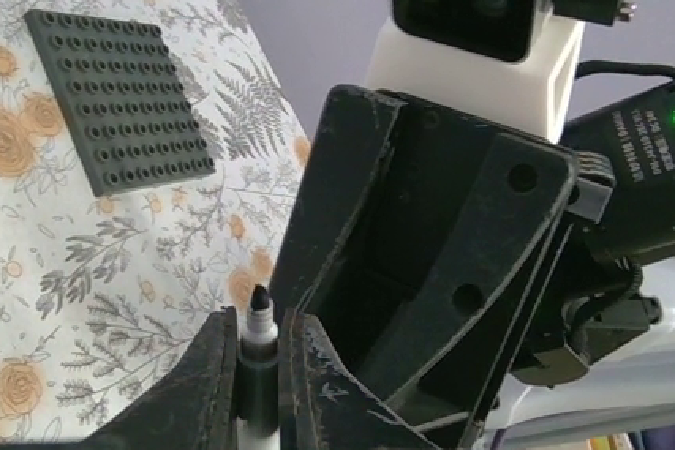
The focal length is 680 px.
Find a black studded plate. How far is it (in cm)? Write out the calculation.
Location: (108, 63)
Edges: (90, 18), (156, 184)
Apparent size = √((156 - 90)² + (184 - 18)²) = 179 px
Actual size ≈ 12.6 cm
Depth = focal length × actual size / apparent size = 680 × 12.6 / 179 = 47.9 cm
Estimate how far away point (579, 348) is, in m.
0.302
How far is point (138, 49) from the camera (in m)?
0.509
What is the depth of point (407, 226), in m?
0.189
